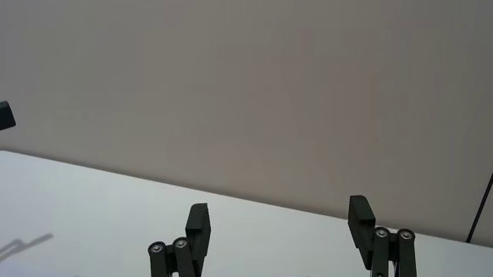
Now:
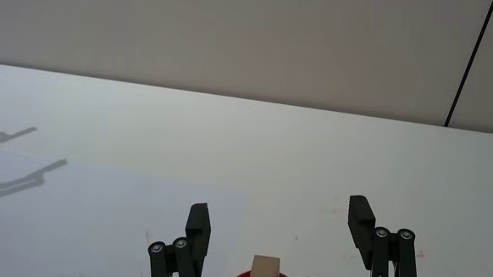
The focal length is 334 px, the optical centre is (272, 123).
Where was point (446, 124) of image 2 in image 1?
[468, 240]
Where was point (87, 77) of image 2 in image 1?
[107, 173]
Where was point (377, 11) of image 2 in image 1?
[395, 129]
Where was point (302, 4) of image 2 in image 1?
[322, 120]
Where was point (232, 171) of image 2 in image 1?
out of view
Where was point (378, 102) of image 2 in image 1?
[397, 213]
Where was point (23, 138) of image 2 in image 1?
[38, 248]
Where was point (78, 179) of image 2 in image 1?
out of view
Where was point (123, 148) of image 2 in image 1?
[137, 264]
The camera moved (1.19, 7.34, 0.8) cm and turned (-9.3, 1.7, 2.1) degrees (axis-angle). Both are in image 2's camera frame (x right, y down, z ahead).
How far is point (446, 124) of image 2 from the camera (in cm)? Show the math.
In image 1: (468, 240)
Lens distortion: small
Corrected for the turn = (468, 240) rotated by (9.3, -1.7, -2.1) degrees = (450, 174)
Disparity in y = 174 − 124 = 50 px
Pixels from centre = 174 − 123 = 51 px
Depth = (focal length × move down − pixels from centre × move ahead) / disparity = (334 × 7.34 − 51 × 0.8) / 50 = (2451.56 − 40.8) / 50 = 2410.76 / 50 = 48.2 cm
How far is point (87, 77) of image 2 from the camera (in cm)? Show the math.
In image 1: (107, 173)
Lens distortion: small
Corrected for the turn = (107, 173) rotated by (9.3, -1.7, -2.1) degrees = (98, 125)
Disparity in y = 125 − 77 = 48 px
Pixels from centre = 125 − 123 = 2 px
Depth = (focal length × move down − pixels from centre × move ahead) / disparity = (334 × 7.34 − 2 × 0.8) / 48 = (2451.56 − 1.6) / 48 = 2449.96 / 48 = 51.0 cm
